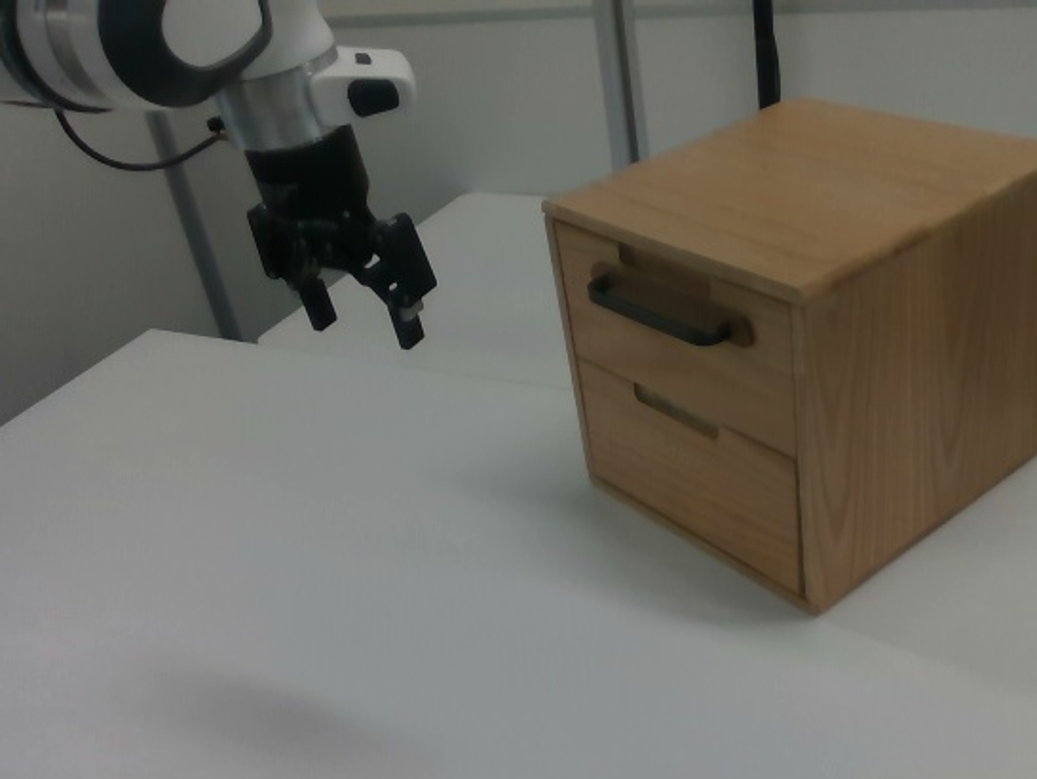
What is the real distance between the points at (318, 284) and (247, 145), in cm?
15.5
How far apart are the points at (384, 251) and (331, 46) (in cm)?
13.6
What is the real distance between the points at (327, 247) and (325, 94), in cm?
11.5
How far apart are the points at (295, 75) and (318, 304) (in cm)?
21.1
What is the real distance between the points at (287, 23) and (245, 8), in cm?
5.1
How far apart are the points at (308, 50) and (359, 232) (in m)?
0.127
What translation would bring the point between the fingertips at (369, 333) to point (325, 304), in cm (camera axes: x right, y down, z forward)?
-3.7, -2.4, 1.5
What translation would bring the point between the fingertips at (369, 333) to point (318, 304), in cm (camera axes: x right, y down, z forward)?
-4.2, -2.3, 0.8
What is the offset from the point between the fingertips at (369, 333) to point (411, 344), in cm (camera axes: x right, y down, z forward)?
3.7, 1.2, -3.0
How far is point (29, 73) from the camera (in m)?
0.669
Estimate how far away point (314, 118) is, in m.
0.749
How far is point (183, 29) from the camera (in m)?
0.639
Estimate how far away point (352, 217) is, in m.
0.801
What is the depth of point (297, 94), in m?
0.736
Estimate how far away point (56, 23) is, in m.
0.634
